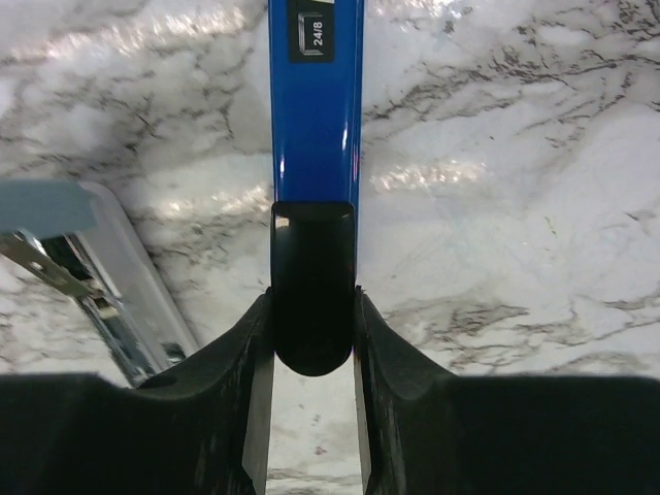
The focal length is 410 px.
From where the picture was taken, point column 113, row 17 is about 141 mm away.
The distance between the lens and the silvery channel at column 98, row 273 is 158 mm.
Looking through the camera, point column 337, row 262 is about 130 mm away.
